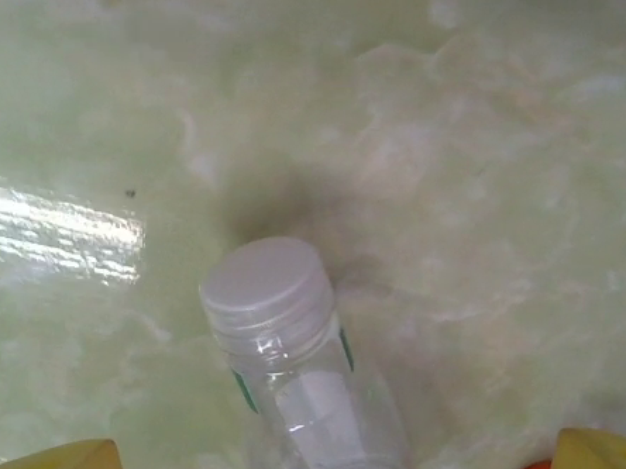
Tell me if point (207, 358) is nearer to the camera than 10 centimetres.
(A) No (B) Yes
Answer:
A
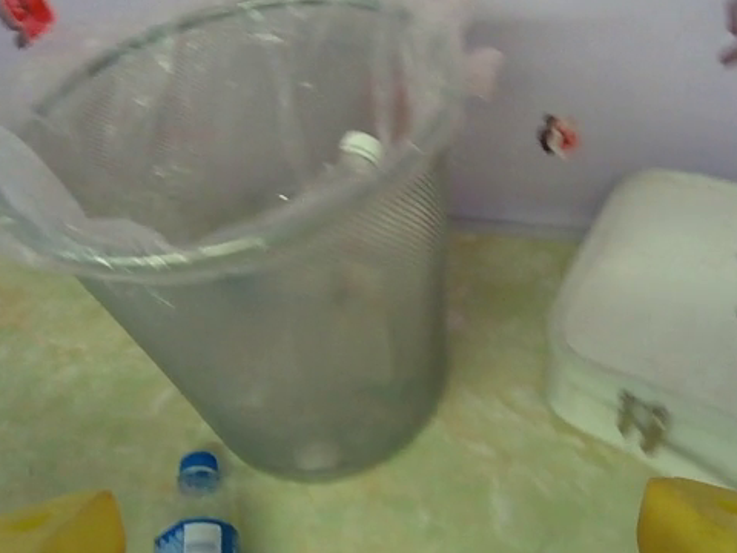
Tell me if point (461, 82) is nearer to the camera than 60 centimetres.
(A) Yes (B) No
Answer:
A
